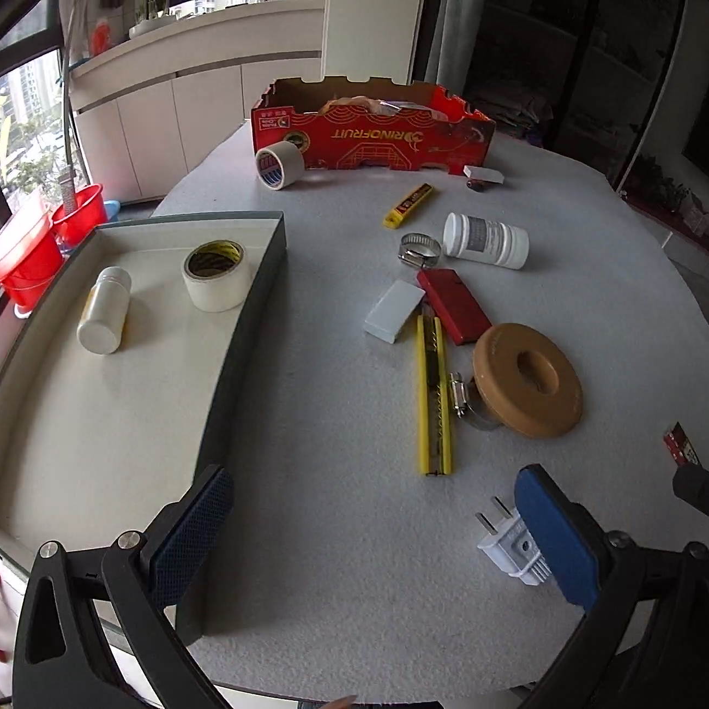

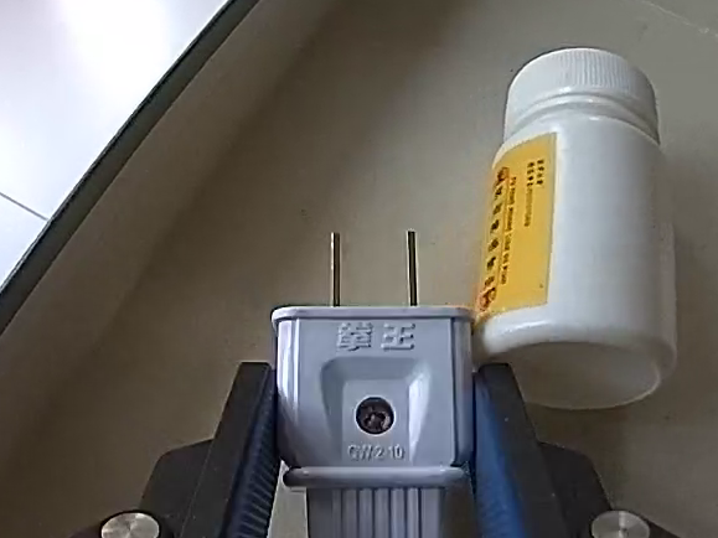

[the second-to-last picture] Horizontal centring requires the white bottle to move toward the right.
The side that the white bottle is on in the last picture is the right.
